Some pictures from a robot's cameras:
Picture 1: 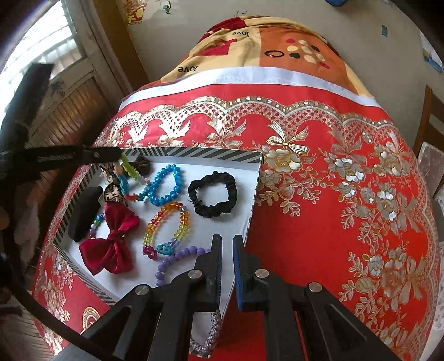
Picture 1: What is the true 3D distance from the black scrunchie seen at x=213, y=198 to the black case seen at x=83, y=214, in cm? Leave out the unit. 23
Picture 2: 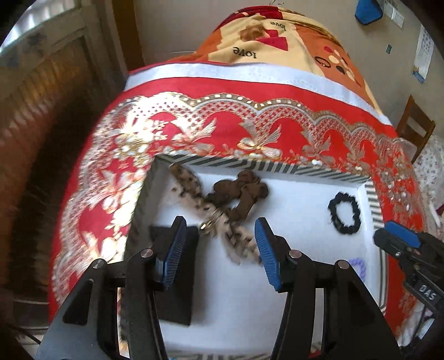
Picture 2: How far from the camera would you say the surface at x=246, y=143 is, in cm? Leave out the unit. 26
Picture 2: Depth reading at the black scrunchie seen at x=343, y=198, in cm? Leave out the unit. 21
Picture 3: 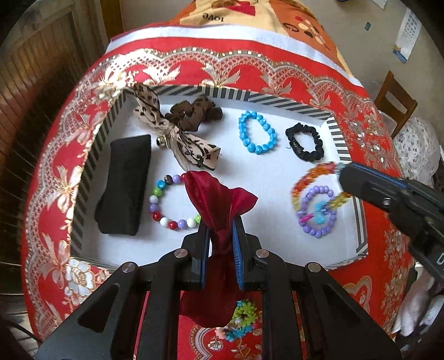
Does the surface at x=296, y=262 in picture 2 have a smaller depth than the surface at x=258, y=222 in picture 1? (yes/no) Yes
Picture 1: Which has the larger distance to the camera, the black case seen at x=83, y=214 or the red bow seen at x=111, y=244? black case
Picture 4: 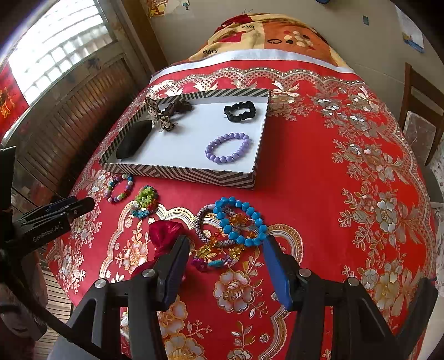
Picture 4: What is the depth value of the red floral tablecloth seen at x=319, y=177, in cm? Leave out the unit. 21
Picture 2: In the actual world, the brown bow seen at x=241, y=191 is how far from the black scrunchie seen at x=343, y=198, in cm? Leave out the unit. 16
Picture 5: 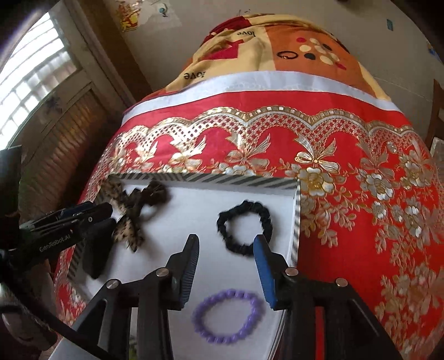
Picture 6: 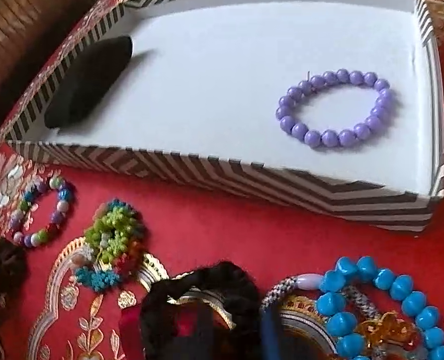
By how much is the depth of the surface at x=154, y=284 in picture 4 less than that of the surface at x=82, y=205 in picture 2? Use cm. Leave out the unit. 13
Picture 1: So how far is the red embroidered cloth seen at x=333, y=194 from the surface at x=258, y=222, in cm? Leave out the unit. 11
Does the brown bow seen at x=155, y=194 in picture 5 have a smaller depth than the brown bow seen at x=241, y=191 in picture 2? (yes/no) No
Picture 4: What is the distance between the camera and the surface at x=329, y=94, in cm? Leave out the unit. 31
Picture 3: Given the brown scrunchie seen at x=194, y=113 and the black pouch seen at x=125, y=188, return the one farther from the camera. brown scrunchie
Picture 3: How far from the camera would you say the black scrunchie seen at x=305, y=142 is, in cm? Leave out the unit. 23
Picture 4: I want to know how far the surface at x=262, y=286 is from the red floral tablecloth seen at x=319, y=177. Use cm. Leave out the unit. 16
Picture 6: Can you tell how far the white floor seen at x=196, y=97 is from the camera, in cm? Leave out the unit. 22
